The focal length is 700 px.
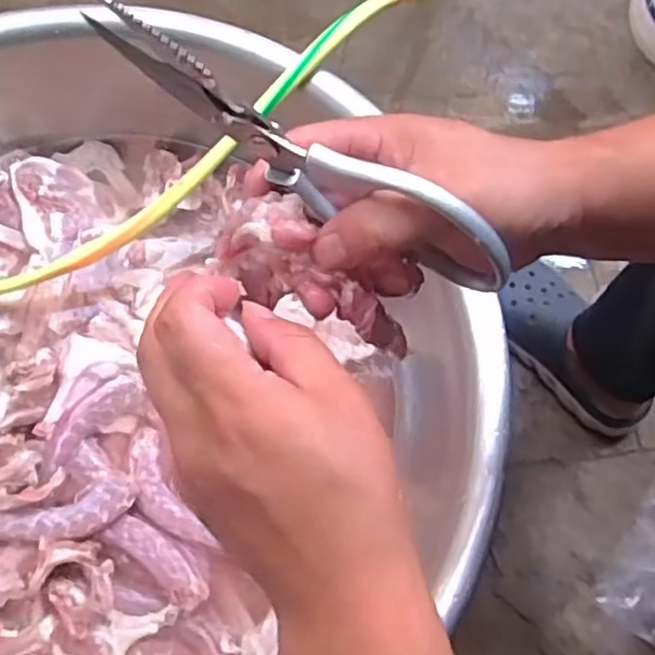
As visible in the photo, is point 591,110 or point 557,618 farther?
point 591,110

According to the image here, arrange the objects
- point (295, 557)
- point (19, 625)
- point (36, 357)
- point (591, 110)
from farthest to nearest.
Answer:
point (591, 110) > point (36, 357) > point (19, 625) > point (295, 557)

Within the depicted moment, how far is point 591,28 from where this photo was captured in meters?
1.111

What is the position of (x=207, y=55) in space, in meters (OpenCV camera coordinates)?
(-0.128, -0.291, 0.721)

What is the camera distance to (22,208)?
0.807 metres

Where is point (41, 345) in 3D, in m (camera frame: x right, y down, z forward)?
(-0.321, 0.019, 0.771)

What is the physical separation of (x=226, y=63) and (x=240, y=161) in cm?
13.8

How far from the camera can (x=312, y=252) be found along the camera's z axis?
0.961 feet

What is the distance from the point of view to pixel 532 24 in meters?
1.087

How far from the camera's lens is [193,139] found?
842 millimetres

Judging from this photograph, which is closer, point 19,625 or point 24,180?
point 19,625

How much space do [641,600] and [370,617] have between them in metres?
0.675

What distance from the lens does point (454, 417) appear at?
0.784 m

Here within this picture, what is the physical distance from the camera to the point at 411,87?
1032 mm

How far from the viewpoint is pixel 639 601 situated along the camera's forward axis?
794 mm

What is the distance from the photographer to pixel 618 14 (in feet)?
3.699

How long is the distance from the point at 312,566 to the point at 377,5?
0.637m

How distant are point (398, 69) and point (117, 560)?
30.36 inches

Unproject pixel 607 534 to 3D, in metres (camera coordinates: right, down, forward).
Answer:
(0.322, 0.236, 0.828)

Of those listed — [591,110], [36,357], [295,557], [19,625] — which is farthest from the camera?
[591,110]

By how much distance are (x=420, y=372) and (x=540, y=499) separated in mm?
213

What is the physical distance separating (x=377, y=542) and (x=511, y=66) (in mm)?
991

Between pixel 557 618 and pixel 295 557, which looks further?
pixel 557 618
